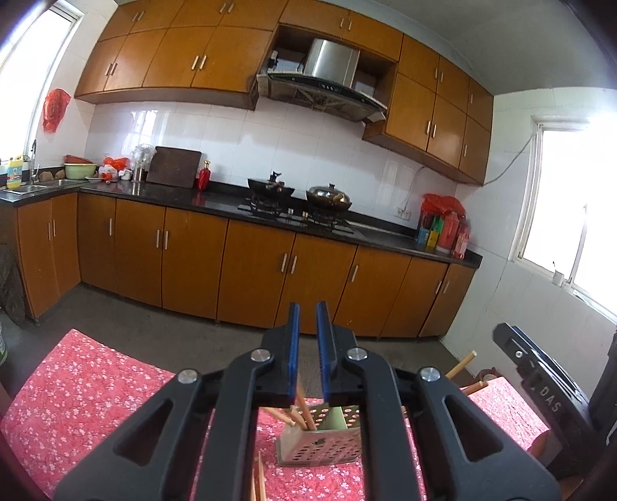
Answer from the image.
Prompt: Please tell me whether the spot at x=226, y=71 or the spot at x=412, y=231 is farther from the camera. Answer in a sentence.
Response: I think the spot at x=412, y=231.

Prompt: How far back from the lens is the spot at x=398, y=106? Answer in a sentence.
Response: Its depth is about 4.6 ft.

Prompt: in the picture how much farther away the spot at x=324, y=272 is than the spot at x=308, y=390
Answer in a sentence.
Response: The spot at x=324, y=272 is farther by 1.0 ft.

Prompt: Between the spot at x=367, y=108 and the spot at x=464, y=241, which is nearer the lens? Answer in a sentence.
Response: The spot at x=367, y=108 is in front.

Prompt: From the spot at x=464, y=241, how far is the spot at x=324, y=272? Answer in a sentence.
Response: It's about 4.1 ft.

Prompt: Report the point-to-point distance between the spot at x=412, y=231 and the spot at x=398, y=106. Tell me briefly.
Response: 3.8 ft or so.

